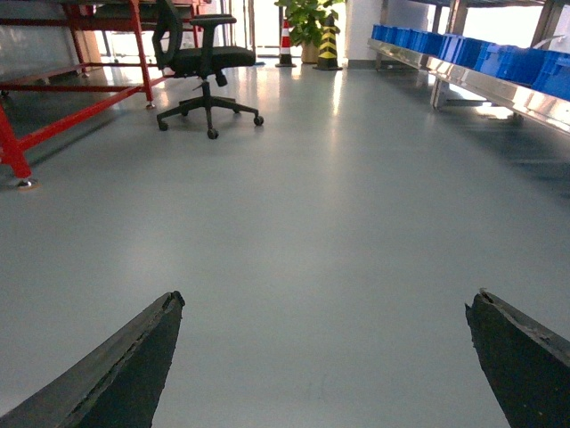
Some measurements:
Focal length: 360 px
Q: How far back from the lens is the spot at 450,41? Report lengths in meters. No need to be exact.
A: 2.2m
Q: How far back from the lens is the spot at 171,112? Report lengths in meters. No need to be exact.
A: 2.2m
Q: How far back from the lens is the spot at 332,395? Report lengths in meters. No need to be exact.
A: 0.7m
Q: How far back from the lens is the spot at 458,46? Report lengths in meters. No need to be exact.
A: 2.1m
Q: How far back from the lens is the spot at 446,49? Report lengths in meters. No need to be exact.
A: 2.2m
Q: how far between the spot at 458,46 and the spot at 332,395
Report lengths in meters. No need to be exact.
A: 2.1m
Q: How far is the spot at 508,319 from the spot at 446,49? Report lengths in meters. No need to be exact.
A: 2.6m
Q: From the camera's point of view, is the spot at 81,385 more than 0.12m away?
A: no
